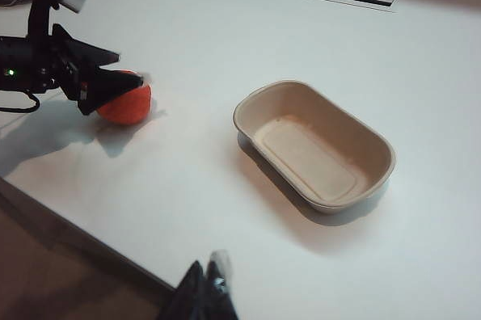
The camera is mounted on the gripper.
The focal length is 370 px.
**Question:** How much further along its pointing direction must the tool tip go to reach the level of the lunchbox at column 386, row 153?
**Answer:** 0.254 m

**Question:** How far left or right of the fingertips is the lunchbox?
**Answer:** right 0.155 m

